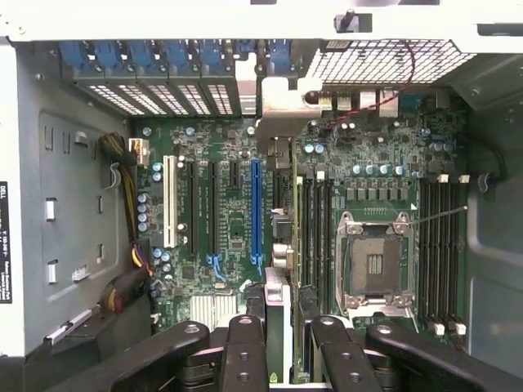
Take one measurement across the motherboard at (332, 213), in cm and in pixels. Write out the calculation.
Real span ≈ 29.6 cm
Edge pixels: (138, 218), (447, 211)
Apparent span = sqrt((447 - 138)^2 + (218 - 211)^2) = 309 px
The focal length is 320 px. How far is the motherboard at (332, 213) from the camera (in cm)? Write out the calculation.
Distance from the camera = focal length * real span / apparent span = 320 * 29.6 / 309 = 30.7 cm
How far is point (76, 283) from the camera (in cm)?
21.9
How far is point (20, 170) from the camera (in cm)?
16.7
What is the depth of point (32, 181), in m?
0.177
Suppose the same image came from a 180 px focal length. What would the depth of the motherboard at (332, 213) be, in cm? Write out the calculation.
Distance from the camera = focal length * real span / apparent span = 180 * 29.6 / 309 = 17.2 cm
